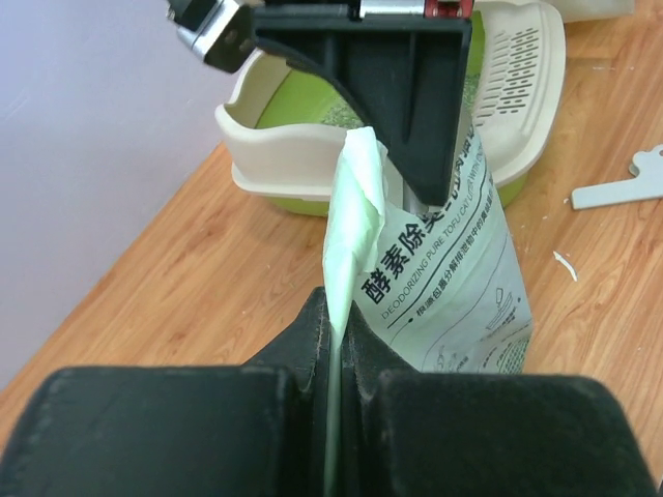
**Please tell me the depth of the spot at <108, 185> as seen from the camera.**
61.7 centimeters.

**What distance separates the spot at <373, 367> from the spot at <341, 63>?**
15.2 centimeters.

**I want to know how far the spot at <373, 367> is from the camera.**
8.1 centimeters.

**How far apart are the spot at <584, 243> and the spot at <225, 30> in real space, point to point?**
33.5 centimeters.

